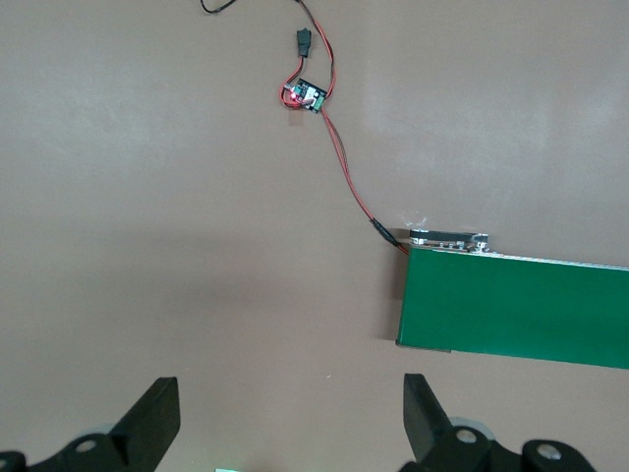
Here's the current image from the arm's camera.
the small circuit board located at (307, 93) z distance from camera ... 0.578 m
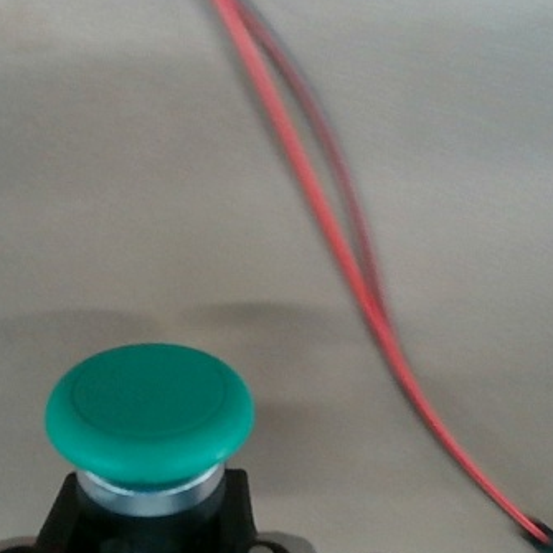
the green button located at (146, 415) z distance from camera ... 0.124 m
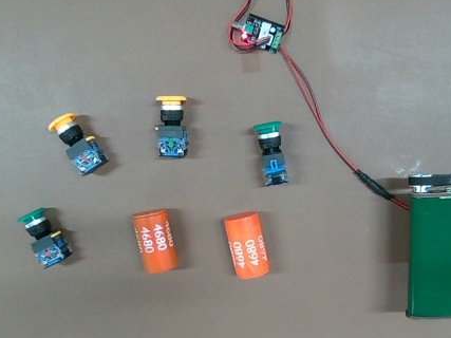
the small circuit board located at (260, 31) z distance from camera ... 0.515 m
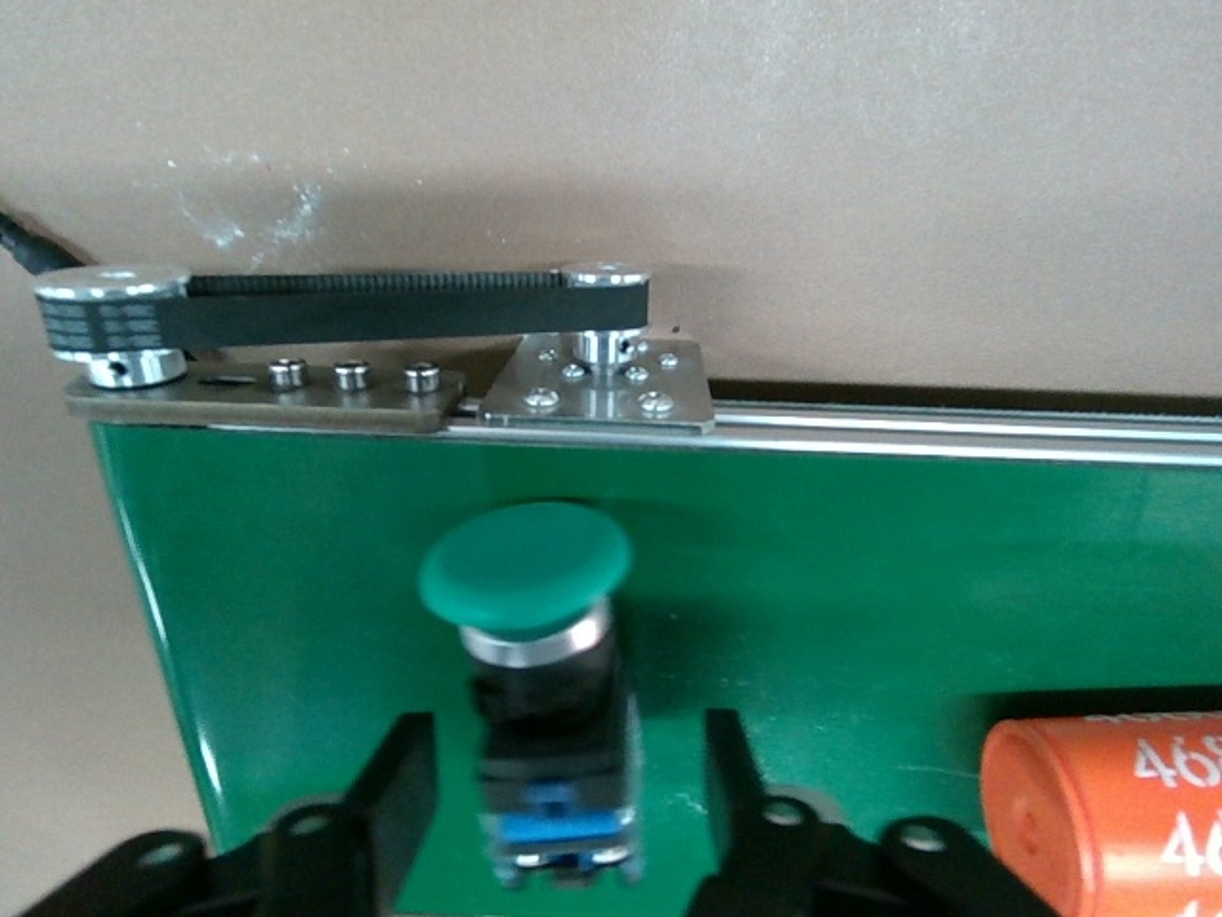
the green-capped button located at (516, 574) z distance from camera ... 0.145 m
